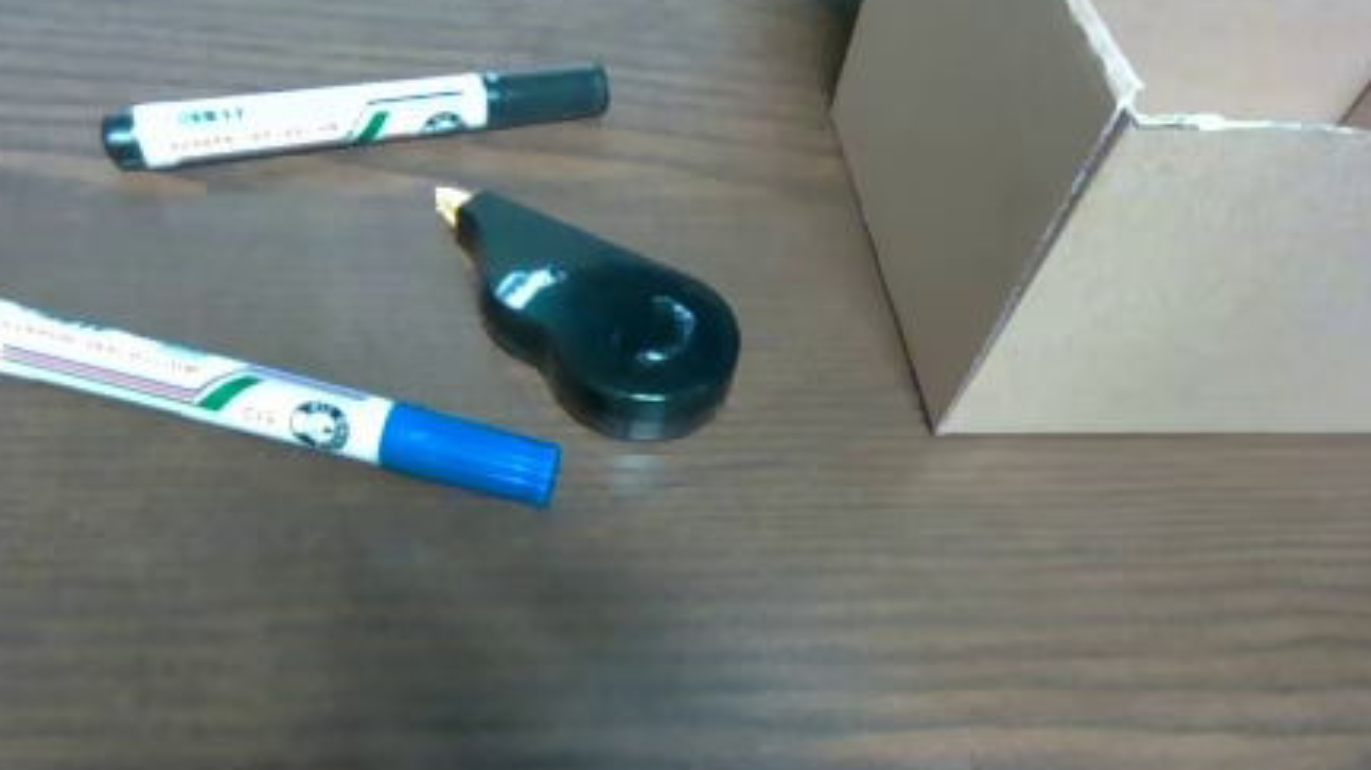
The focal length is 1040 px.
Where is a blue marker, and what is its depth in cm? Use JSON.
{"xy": [52, 351], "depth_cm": 22.5}
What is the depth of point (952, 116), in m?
0.244
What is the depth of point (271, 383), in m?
0.228
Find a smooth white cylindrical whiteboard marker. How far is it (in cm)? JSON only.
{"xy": [167, 135], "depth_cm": 26.9}
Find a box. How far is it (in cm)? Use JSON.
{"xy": [1270, 170], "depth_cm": 19.6}
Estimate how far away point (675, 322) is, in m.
0.249
